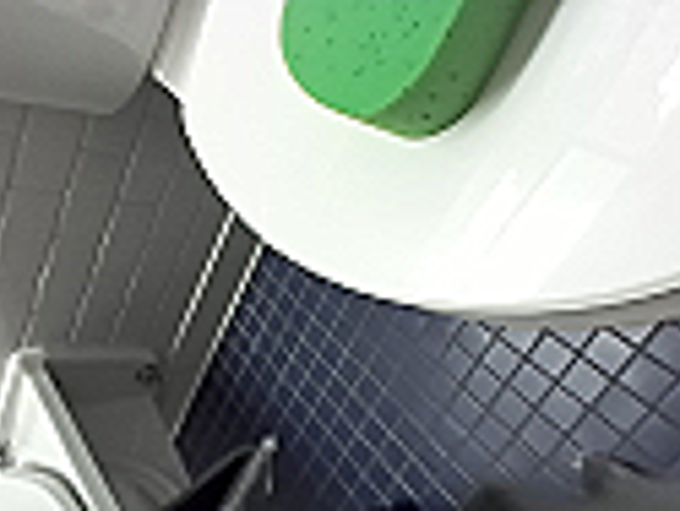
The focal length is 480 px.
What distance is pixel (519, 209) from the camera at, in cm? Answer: 25.9 cm
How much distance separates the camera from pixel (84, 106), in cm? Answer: 57.5 cm
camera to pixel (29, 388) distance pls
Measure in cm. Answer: 80.0 cm
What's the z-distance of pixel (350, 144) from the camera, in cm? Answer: 35.7 cm
